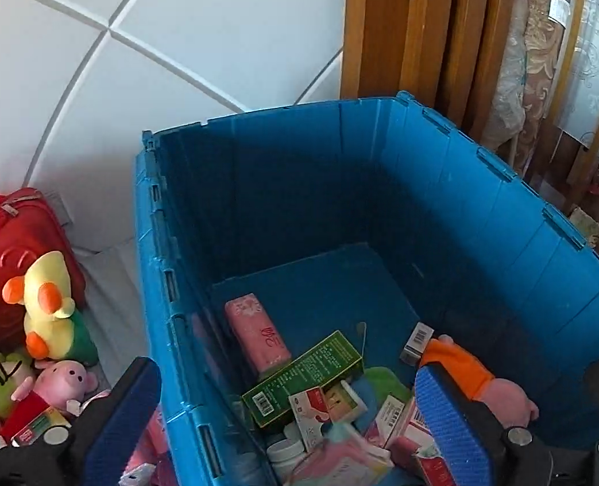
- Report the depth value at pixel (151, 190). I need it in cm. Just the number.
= 31.9
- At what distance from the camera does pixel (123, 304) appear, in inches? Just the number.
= 22.6
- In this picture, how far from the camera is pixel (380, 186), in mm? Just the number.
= 617
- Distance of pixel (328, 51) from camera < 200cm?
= Yes
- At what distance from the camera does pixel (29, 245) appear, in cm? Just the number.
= 42.1
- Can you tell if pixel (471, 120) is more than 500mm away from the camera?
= Yes
